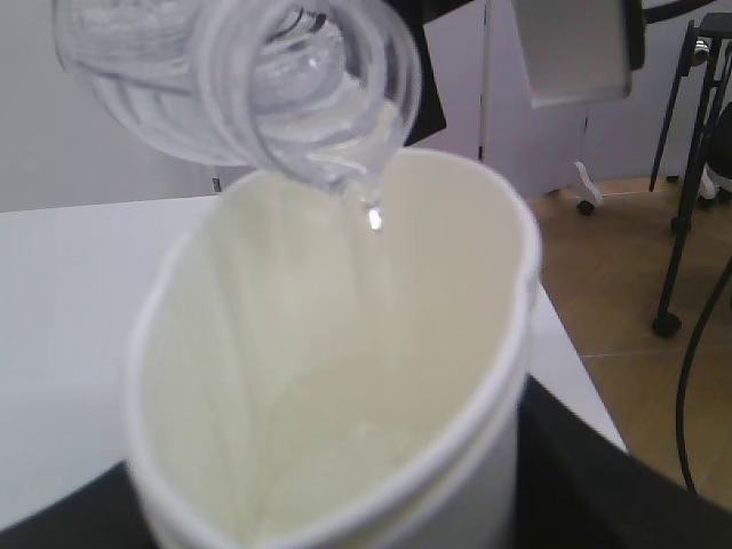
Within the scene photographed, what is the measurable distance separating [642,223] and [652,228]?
3.4 cm

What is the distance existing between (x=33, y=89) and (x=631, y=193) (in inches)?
69.27

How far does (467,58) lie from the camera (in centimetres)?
156.0

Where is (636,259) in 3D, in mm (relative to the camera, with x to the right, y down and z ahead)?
(762, 9, 1598)

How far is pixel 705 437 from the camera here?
42.73 inches

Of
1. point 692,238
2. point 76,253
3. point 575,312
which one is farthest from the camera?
point 692,238

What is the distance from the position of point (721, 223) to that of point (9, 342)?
1.904 metres

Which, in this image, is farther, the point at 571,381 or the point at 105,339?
the point at 105,339

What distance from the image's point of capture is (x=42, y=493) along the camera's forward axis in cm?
26.4

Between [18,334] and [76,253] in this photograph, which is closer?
[18,334]

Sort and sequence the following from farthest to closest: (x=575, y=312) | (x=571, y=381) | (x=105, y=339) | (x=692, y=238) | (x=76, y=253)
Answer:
1. (x=692, y=238)
2. (x=575, y=312)
3. (x=76, y=253)
4. (x=105, y=339)
5. (x=571, y=381)

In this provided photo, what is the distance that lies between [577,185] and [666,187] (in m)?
0.352

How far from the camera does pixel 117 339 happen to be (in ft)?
1.176

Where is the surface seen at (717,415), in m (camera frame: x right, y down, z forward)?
(0.698, 0.318, 1.127)

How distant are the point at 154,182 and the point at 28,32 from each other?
1.413 feet

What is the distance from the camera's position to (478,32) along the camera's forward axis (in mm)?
1530

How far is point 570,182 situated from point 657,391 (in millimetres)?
853

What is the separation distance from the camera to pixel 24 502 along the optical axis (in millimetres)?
261

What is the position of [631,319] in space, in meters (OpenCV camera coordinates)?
(0.650, 0.156, 1.385)

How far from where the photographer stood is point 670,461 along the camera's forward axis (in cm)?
104.7

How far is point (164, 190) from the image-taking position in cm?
121.0

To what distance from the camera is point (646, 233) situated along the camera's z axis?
1.703 meters

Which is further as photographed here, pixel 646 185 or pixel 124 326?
pixel 646 185
